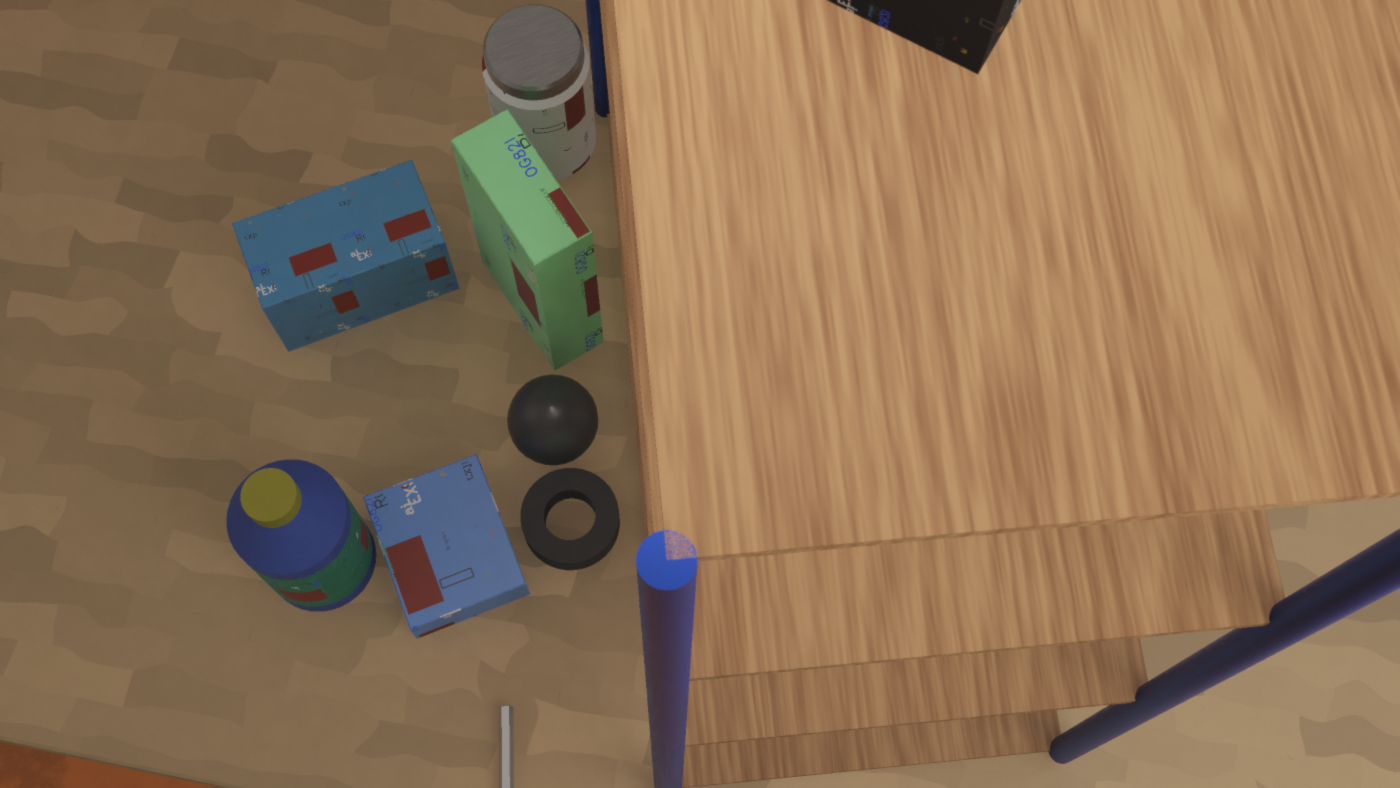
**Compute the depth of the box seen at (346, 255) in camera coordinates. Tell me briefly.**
Depth: 98.5 cm.

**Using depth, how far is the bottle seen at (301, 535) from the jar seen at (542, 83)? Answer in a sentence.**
That's roughly 30.8 cm.

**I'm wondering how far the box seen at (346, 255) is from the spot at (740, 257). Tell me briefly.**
Around 58.3 cm.

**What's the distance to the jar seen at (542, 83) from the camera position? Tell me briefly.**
Depth: 97.4 cm.

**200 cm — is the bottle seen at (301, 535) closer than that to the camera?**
yes

